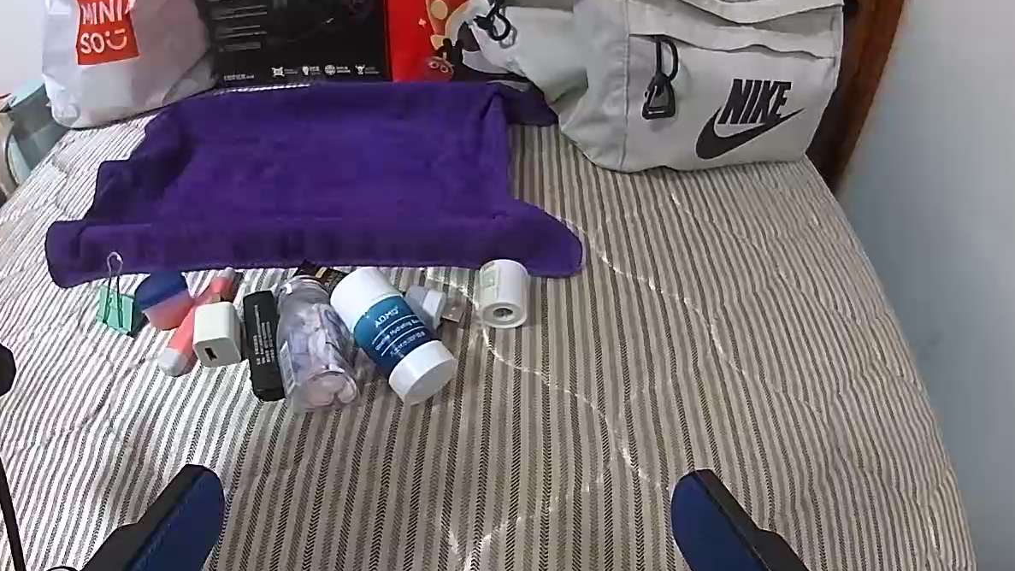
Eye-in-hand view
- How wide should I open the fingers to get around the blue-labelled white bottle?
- 3.3 cm
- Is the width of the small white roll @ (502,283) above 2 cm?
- yes
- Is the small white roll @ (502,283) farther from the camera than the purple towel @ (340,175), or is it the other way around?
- the purple towel
